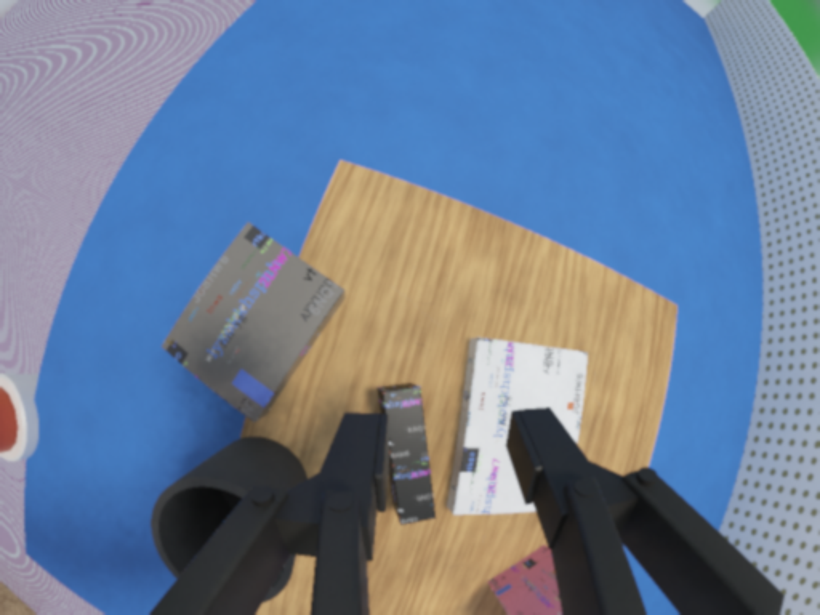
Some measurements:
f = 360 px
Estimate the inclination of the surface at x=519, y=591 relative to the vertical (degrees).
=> around 0 degrees
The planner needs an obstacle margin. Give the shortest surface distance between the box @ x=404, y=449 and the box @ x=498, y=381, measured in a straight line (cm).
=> around 2.0 cm
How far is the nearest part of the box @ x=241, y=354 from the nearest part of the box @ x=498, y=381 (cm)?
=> around 10.7 cm
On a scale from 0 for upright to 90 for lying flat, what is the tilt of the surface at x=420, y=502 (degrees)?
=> around 90 degrees
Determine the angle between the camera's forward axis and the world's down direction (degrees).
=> around 13 degrees
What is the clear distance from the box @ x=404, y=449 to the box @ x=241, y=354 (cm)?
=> around 5.9 cm
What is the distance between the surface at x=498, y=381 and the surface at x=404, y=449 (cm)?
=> around 9.3 cm
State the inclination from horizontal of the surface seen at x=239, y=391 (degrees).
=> around 0 degrees
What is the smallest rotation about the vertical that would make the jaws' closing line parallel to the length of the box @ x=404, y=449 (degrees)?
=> around 84 degrees
